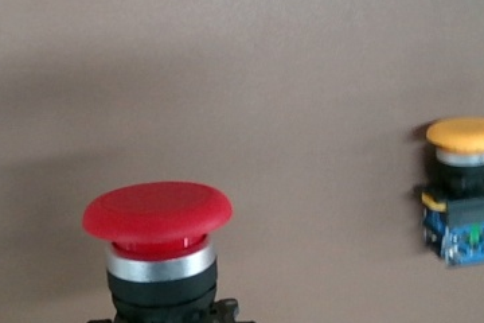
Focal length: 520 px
(1) To switch this shot from landscape to portrait, suppose you rotate it a quarter turn to the left, counterclockwise. Would the red-capped button at (159, 220) then sit above or below the yellow-capped button at (469, 135)?
Solution: below
(2) Would choosing the red-capped button at (159, 220) be an error if the request was for whichever of the red-capped button at (159, 220) and the yellow-capped button at (469, 135) is further left in the image?
Solution: no
(3) Would the red-capped button at (159, 220) lead if the yellow-capped button at (469, 135) and the red-capped button at (159, 220) got reeled in toward the camera together?
Solution: yes
(4) If the picture were mirrored top-to-bottom, would the yellow-capped button at (469, 135) then sit nearer the top edge than the red-capped button at (159, 220)?
Solution: no
